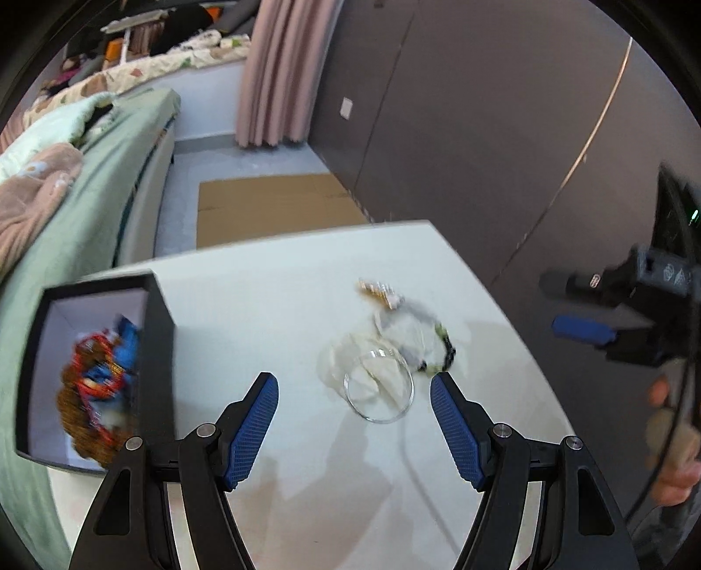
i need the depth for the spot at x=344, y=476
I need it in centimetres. The spot at x=344, y=476 sits about 14.1cm away.
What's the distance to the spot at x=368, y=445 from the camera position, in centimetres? 15.7cm from the camera.
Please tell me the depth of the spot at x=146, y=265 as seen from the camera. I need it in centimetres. It's roughly 19.1cm from the lens.
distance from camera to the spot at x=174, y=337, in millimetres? 164mm or so.
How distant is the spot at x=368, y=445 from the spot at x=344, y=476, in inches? ~1.0in
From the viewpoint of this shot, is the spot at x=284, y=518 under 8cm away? No.
